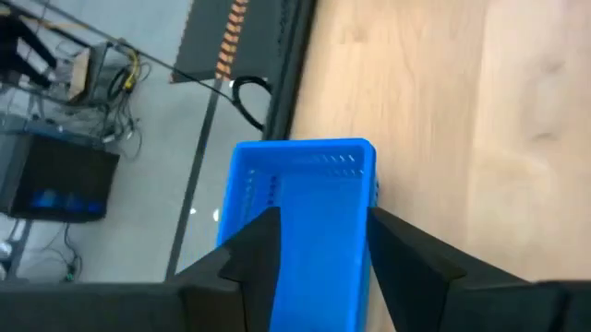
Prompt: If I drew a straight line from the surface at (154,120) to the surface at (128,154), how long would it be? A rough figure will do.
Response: 0.3 m

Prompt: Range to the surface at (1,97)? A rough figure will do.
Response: 2.4 m

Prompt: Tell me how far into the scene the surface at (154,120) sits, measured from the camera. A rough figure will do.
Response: 2.0 m

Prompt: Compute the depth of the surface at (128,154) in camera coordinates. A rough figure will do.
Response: 2.0 m

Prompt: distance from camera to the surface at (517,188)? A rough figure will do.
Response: 0.2 m

